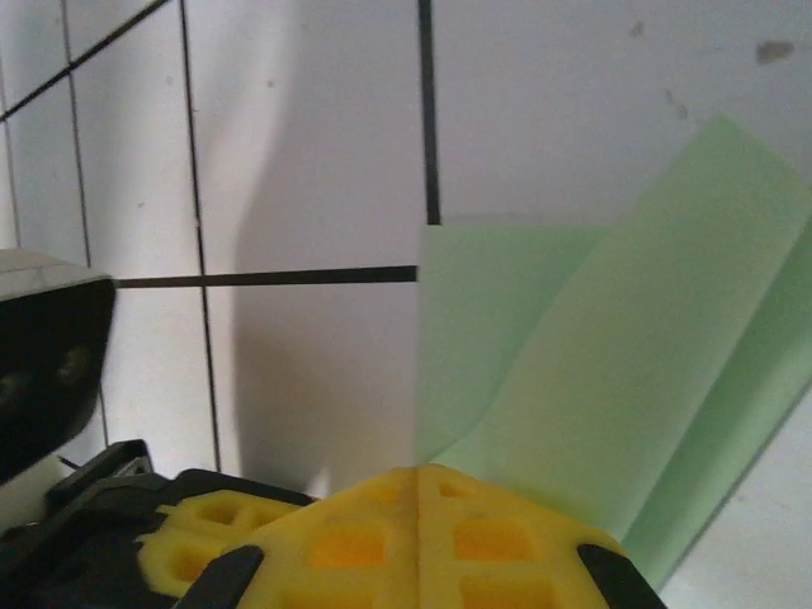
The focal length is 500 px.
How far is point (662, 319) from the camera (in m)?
0.087
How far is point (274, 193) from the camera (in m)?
0.149
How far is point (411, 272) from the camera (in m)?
0.121
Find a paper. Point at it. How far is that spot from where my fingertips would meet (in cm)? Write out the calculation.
Where the fingertips would meet: at (416, 494), depth ~ 9.3 cm
Paper: at (588, 354), depth ~ 9.5 cm
Forward = object depth - fingertip depth = 9.5 - 9.3 = 0.2 cm
Right of the fingertips ~ 3.3 cm
Down from the fingertips ~ -2.6 cm
Total distance = sqrt(forward**2 + right**2 + down**2) = sqrt(0.2**2 + 3.3**2 + (-2.6)**2) = 4.2 cm
